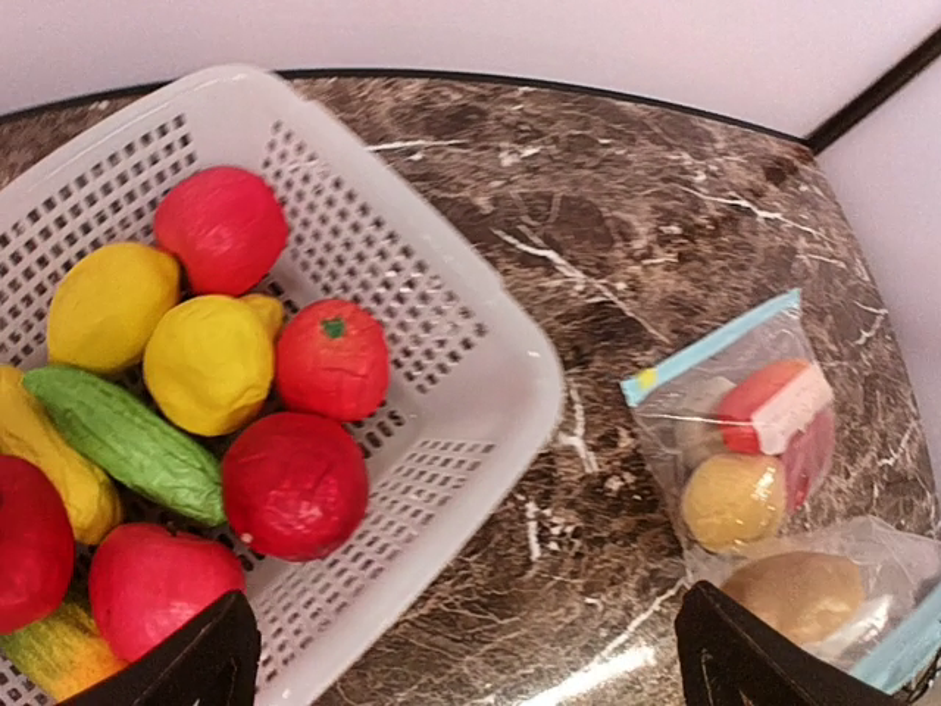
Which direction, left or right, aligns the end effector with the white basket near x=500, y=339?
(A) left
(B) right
B

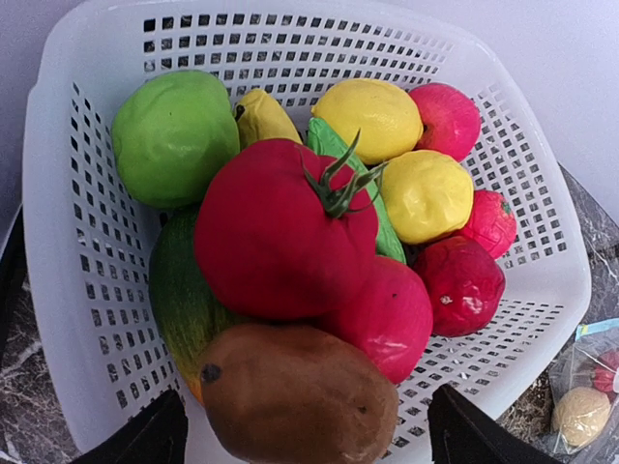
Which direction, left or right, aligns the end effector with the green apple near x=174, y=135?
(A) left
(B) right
A

